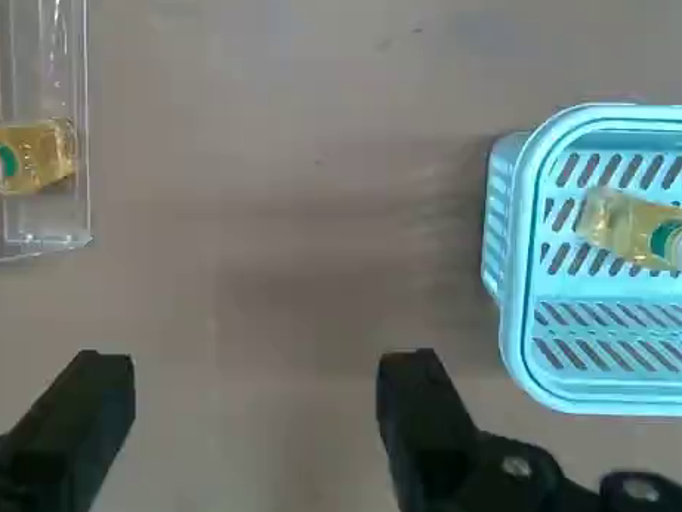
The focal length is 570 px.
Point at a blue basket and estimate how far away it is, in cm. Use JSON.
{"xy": [605, 335], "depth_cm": 51.9}
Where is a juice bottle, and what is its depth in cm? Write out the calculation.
Location: (657, 236)
Edges: (650, 268), (667, 207)
Apparent size = sqrt((667 - 650)**2 + (268 - 207)**2) = 63 px
True size ~ 5.5 cm
Distance from the camera = focal length * true size / apparent size = 570 * 5.5 / 63 = 49.8 cm
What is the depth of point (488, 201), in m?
0.568
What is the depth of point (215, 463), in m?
0.637
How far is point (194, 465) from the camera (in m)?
0.637
